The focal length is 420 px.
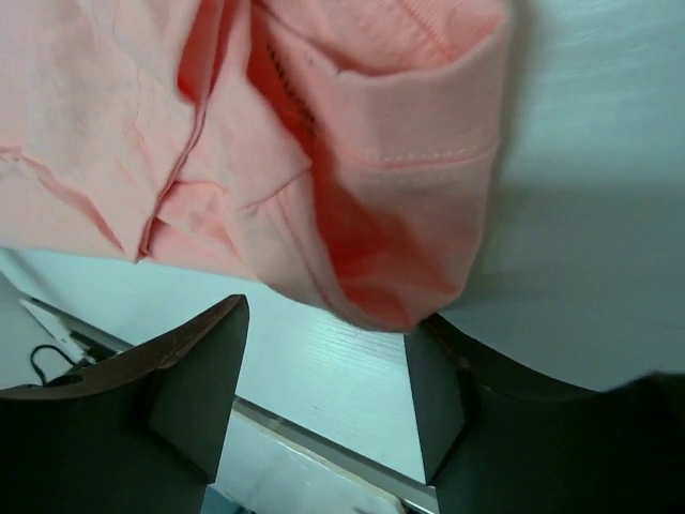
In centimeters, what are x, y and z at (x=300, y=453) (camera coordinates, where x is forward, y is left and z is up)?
(34.1, 3.5, -15.5)

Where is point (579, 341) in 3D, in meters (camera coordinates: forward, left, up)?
(0.119, -0.068, -0.022)

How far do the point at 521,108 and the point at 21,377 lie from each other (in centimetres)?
99.2

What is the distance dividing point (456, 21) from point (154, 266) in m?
0.247

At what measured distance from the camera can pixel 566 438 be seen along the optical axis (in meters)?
0.031

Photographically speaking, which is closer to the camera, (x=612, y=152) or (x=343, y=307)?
(x=612, y=152)

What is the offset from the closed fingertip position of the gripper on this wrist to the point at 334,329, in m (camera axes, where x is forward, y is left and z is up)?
(0.043, -0.002, -0.014)

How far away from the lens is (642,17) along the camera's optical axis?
0.070m

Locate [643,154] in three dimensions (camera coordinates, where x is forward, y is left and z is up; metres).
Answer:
(0.082, -0.059, 0.021)

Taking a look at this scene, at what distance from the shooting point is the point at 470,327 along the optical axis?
14.0 centimetres

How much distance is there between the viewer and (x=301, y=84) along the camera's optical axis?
9.9 cm

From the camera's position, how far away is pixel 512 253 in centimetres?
11.3

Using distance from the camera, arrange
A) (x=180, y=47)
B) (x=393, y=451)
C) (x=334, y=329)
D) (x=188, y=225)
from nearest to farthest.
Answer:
(x=393, y=451) → (x=180, y=47) → (x=188, y=225) → (x=334, y=329)

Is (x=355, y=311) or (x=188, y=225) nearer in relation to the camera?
(x=355, y=311)

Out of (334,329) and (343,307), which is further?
(334,329)

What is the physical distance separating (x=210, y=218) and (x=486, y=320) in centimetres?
9.7

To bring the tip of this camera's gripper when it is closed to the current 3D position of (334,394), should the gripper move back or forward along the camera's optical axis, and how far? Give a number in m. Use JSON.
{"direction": "forward", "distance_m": 0.091}

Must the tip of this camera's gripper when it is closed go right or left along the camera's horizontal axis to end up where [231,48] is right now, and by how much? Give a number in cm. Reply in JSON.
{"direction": "left", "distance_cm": 2.1}

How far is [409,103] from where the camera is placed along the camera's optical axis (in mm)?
87

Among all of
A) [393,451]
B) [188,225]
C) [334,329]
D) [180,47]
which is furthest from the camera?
[334,329]

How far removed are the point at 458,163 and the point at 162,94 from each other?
86mm

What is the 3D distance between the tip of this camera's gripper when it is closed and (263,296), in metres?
0.067

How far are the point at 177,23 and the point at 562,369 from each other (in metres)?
0.145

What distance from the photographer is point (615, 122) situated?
8.1 cm

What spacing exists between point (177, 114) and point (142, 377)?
79 mm

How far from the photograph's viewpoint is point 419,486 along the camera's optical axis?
0.225 feet

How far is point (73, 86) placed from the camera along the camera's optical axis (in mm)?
144
